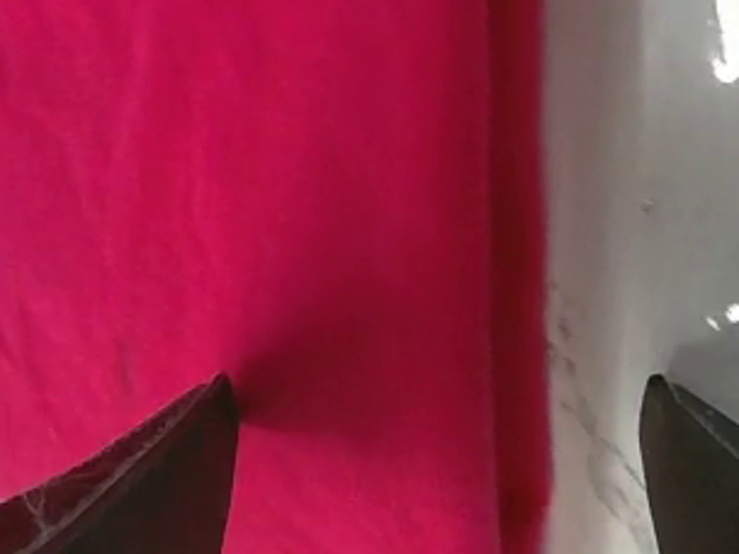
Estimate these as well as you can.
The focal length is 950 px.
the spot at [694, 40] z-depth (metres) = 0.12
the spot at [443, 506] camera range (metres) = 0.16
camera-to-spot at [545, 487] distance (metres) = 0.17
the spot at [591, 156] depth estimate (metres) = 0.14
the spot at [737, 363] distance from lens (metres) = 0.14
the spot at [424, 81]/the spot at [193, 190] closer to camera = spot at [424, 81]
